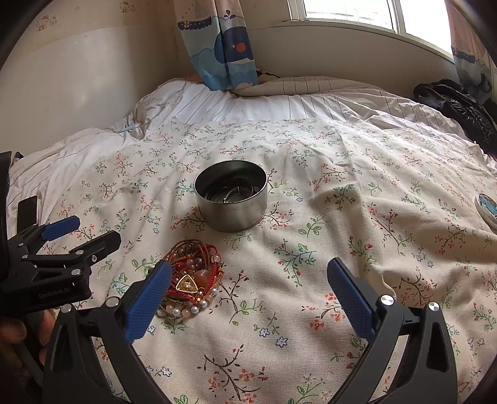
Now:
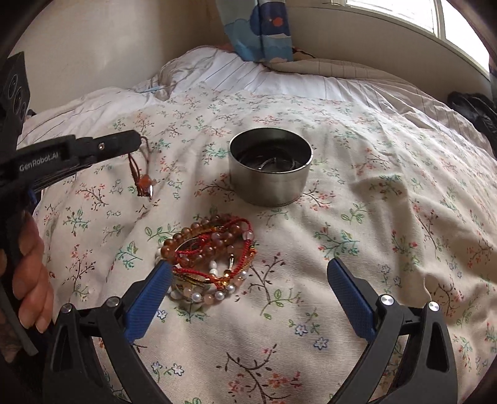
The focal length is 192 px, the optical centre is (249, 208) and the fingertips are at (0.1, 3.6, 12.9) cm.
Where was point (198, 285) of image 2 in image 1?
[177, 302]
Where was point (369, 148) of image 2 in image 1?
[325, 163]
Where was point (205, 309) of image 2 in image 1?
[185, 322]
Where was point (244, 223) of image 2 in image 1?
[212, 249]
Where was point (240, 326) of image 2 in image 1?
[213, 333]
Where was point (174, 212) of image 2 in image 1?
[155, 245]
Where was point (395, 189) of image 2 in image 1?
[348, 198]
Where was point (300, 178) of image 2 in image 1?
[258, 203]
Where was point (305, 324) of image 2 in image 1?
[267, 327]
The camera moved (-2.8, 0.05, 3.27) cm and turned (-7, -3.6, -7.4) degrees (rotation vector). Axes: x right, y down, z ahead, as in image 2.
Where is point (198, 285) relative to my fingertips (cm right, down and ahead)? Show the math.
In image 1: (177, 302)
Lens distortion: too large to triangulate
Estimated depth ≈ 14.4 cm
Right of the camera ≈ -4.2 cm
Down from the camera ≈ 6.3 cm
From the fingertips = (right, down, depth) - fingertips = (-4.2, 6.3, 14.4) - (0.1, 3.6, 12.9) = (-4.3, 2.7, 1.5) cm
Between the fingers? no
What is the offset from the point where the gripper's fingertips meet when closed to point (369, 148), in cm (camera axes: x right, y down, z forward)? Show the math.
In image 1: (325, 163)
Lens distortion: too large to triangulate
Estimated depth ≈ 23.2 cm
Right of the camera ≈ 17.6 cm
Down from the camera ≈ -8.9 cm
From the fingertips = (right, down, depth) - fingertips = (17.6, -8.9, 23.2) - (0.1, 3.6, 12.9) = (17.5, -12.5, 10.3) cm
Between the fingers? no
